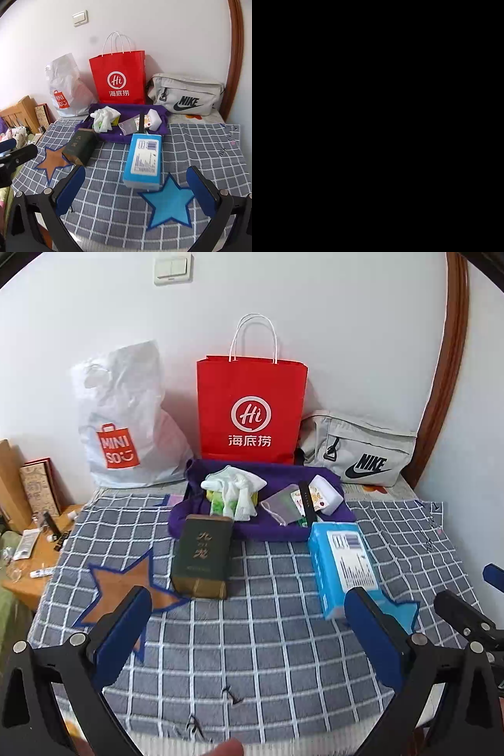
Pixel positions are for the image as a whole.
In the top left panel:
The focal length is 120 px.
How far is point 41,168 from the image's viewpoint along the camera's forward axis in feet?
1.21

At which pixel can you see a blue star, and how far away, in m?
[169, 201], 0.244 m

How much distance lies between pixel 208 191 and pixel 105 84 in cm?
54.6

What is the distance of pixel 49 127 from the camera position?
22.12 inches

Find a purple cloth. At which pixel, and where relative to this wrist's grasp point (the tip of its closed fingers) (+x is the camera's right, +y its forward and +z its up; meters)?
(127, 114), offset (-0.003, 0.422, 0.095)

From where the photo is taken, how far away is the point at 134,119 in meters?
0.50

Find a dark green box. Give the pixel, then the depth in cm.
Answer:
(81, 145), 35.8 cm

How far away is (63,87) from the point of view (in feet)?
1.54

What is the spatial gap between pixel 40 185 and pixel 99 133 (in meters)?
0.31

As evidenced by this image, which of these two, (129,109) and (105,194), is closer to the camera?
(105,194)

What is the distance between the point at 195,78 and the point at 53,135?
0.73m

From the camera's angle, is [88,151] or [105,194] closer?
[105,194]

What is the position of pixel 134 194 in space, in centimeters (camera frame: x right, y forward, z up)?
(2.0, 27.6, -18.0)

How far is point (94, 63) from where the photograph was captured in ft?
1.53

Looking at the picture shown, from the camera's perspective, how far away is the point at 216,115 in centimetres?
48.7

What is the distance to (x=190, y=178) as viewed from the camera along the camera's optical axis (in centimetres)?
9.3

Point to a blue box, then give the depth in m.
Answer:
[144, 160], 0.294 m

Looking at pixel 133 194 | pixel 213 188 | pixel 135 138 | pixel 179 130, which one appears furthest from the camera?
pixel 179 130

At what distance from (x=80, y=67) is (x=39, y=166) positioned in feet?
1.82

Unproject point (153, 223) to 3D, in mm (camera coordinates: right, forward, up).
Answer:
(59, 207, -230)

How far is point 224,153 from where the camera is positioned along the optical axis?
314mm
